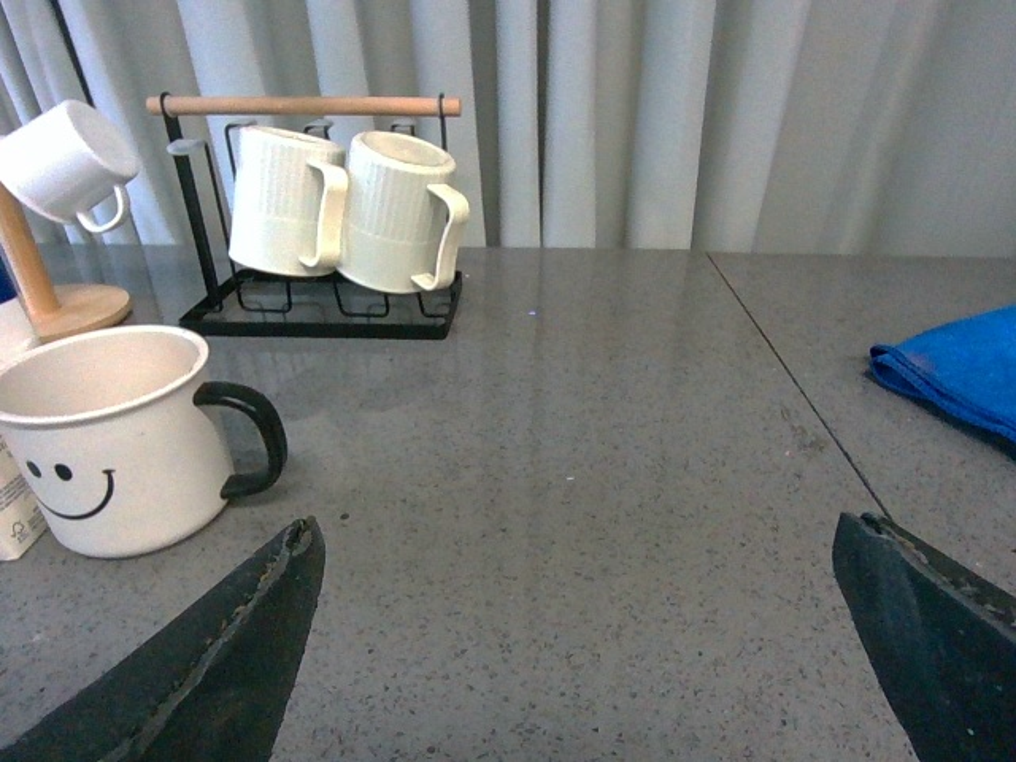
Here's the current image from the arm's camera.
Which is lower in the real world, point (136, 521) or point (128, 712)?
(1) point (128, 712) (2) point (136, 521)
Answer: (2)
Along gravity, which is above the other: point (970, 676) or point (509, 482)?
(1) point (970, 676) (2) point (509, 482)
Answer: (1)
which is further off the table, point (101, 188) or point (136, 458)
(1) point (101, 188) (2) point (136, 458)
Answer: (1)
